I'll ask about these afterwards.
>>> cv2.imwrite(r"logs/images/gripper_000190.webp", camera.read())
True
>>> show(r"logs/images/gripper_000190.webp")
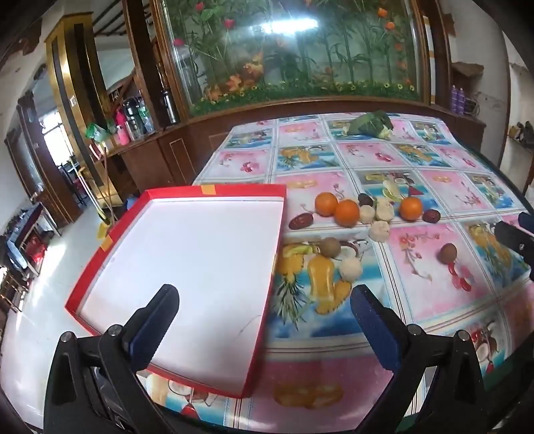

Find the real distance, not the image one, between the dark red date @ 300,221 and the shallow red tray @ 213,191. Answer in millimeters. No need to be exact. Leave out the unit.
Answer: 148
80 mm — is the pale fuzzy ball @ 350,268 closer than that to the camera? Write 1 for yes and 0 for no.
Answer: 0
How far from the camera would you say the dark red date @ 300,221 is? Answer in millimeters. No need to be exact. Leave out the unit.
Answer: 255
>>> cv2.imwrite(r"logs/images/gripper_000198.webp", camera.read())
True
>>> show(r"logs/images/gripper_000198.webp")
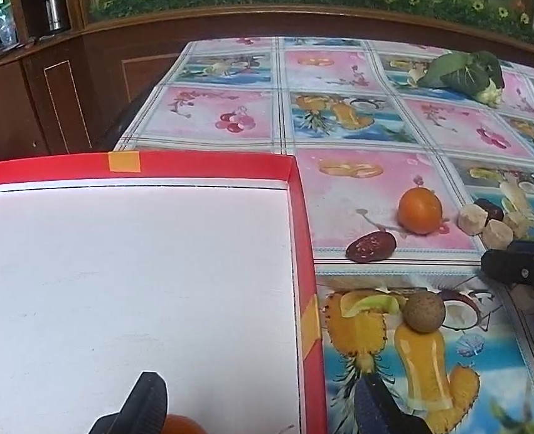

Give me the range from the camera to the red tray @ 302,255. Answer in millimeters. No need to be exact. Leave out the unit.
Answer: 209
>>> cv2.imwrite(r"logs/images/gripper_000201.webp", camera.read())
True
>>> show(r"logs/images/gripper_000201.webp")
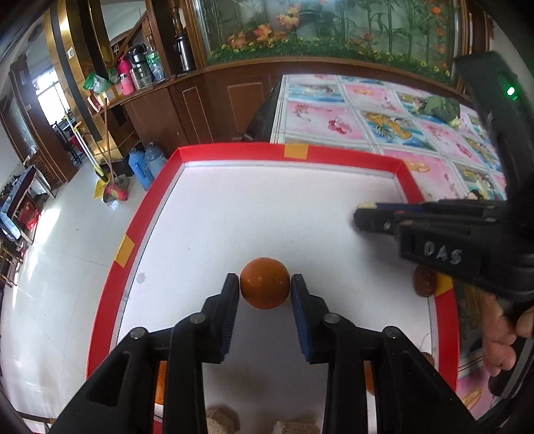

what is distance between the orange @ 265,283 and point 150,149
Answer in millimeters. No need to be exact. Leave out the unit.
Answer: 1475
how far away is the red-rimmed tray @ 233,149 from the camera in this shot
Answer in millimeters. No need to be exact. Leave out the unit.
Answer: 211
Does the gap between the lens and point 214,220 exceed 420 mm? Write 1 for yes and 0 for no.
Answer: 0
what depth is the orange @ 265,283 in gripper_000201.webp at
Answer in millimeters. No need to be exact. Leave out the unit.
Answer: 111
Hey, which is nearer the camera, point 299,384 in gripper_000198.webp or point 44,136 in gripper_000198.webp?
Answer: point 299,384 in gripper_000198.webp
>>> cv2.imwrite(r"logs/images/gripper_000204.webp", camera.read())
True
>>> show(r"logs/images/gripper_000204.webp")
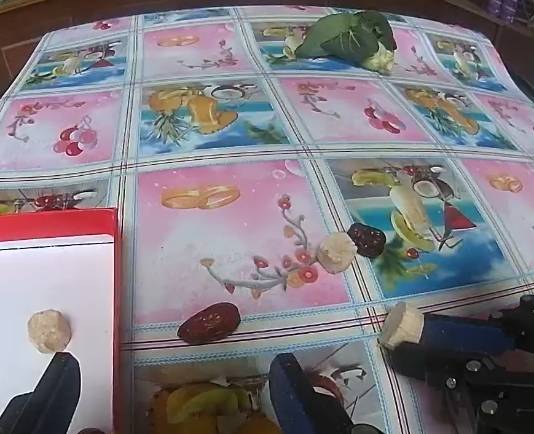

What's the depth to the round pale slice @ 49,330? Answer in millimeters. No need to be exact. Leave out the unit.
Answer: 156
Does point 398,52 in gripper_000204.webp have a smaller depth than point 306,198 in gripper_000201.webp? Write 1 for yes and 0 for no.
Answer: 0
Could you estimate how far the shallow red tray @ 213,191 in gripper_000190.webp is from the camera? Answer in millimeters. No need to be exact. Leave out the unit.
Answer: 318
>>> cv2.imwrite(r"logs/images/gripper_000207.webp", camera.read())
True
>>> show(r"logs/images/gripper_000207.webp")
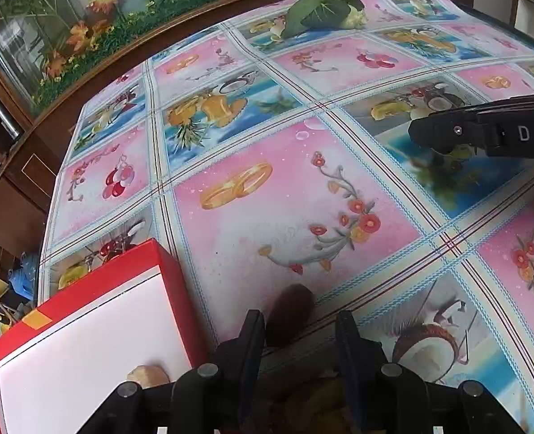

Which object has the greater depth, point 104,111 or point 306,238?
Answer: point 104,111
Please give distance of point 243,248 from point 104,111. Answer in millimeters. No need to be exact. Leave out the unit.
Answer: 379
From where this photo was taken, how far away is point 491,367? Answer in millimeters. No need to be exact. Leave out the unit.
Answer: 83
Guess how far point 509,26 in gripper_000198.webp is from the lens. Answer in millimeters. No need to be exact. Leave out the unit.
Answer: 1172
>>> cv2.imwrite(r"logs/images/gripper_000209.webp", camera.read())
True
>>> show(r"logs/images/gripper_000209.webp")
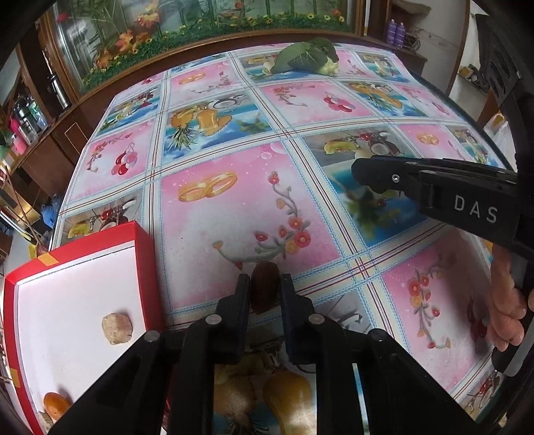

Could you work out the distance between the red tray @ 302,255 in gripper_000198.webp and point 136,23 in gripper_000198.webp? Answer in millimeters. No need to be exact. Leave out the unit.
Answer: 1291
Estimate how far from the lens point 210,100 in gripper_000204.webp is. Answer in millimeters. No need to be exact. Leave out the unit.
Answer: 355
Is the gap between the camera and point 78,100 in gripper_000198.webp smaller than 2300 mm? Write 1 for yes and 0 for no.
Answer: 1
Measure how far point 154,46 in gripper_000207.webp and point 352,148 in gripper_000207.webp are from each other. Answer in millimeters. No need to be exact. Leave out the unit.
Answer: 1101
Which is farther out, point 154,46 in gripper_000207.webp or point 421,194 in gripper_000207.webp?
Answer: point 154,46 in gripper_000207.webp
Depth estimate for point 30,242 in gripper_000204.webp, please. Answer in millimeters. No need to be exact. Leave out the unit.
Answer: 202
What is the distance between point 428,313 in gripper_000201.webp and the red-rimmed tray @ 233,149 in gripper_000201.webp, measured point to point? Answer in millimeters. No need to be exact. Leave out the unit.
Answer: 246
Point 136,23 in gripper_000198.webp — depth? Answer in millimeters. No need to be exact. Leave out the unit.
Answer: 1181
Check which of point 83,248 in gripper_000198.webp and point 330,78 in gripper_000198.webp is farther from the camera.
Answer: point 330,78 in gripper_000198.webp
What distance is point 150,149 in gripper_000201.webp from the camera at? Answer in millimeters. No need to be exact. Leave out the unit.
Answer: 1211
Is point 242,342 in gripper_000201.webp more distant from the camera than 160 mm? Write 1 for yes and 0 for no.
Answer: 0
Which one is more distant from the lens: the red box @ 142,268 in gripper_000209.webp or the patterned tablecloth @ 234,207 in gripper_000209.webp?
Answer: patterned tablecloth
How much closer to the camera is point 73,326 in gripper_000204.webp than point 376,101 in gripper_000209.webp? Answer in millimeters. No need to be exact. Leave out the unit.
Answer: 70
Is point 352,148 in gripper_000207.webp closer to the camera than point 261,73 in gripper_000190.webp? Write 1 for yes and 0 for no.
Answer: 1
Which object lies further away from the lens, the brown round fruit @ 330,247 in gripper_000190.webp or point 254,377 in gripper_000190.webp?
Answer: brown round fruit @ 330,247 in gripper_000190.webp
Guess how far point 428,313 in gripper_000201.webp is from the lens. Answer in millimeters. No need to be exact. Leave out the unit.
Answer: 117
